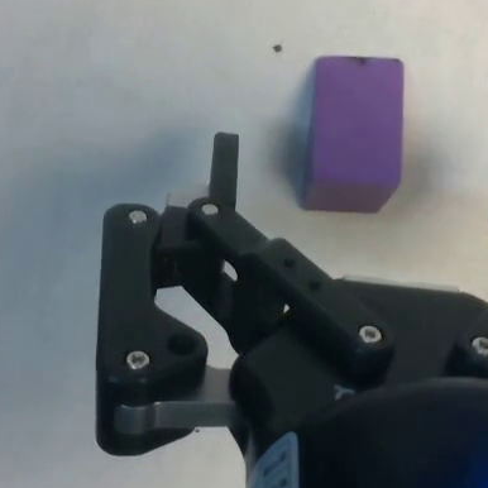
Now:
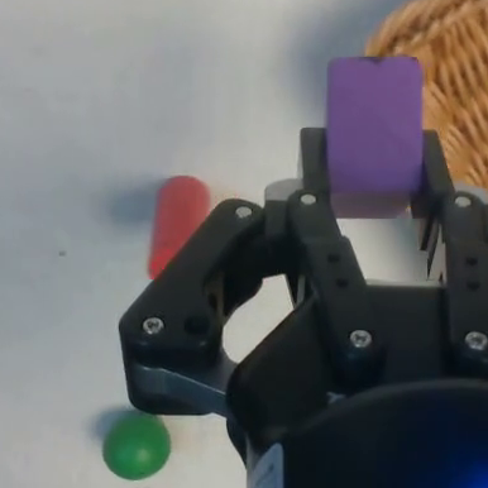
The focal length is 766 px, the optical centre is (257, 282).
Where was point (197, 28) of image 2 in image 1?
[448, 211]
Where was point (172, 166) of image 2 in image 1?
hidden
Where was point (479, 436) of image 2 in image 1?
on the gripper
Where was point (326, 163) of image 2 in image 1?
moved
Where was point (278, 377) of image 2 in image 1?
moved
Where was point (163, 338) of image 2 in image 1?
moved
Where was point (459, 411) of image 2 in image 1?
on the gripper
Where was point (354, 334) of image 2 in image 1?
moved
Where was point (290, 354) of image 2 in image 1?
moved
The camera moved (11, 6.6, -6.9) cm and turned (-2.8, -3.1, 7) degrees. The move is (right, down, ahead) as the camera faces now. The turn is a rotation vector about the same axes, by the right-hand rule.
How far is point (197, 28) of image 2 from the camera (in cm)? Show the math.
Match in image 1: (448, 211)
Lens distortion: small
Without the rotation = (448, 211) rotated by (2.8, 3.1, -7) degrees = (481, 146)
Disparity in x = 481 - 197 = 284 px
Pixels from centre = 481 - 257 = 224 px
Depth = (focal length * move right - pixels from centre * move ahead) / disparity = (766 * 11 - 224 * (-6.9)) / 284 = (8426 - (-1545.6)) / 284 = 9971.6 / 284 = 35.1 cm
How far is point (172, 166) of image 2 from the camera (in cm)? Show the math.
Match in image 1: hidden, so can't triangulate
Estimated depth: about 39.7 cm
